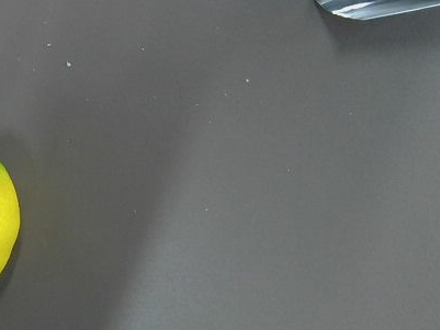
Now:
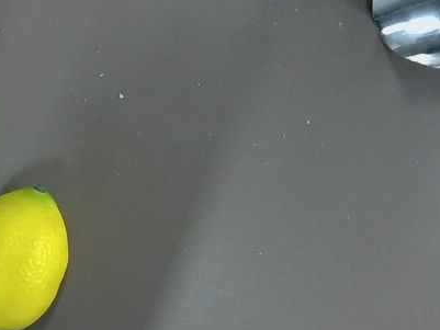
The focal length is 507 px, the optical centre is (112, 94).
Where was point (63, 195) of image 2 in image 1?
[14, 163]
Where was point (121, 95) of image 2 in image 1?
[68, 64]
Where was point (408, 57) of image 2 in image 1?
[338, 12]
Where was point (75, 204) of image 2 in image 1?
[27, 172]
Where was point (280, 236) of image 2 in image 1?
[224, 191]
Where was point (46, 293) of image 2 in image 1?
out of view
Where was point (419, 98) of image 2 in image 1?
[350, 52]
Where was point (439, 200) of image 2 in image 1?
[372, 148]
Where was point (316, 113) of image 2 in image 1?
[254, 71]
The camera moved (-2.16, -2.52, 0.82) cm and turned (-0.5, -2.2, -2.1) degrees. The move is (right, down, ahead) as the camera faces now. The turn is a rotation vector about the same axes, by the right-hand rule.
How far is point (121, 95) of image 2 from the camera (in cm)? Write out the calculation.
Same point in image 1: (68, 64)
Lens distortion: small
With the camera's turn undone = (68, 64) rotated by (0.5, 2.2, 2.1) degrees = (89, 58)
Parallax in y = 58 - 95 = -37 px
Pixels from centre = 58 - 94 = -36 px
Depth = (focal length · move down - pixels from centre · move ahead) / parallax = (507 · (-2.52) - (-36) · 0.82) / (-37) = (-1277.64 - (-29.52)) / (-37) = -1248.12 / (-37) = 33.7 cm
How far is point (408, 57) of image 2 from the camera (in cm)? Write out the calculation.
Same point in image 1: (338, 12)
Lens distortion: small
With the camera's turn undone = (338, 12) rotated by (0.5, 2.2, 2.1) degrees = (365, 15)
Parallax in x = 365 - 408 = -43 px
Pixels from centre = 365 - 112 = 253 px
Depth = (focal length · move right - pixels from centre · move ahead) / parallax = (507 · (-2.16) - 253 · 0.82) / (-43) = (-1095.12 - 207.46) / (-43) = -1302.58 / (-43) = 30.3 cm
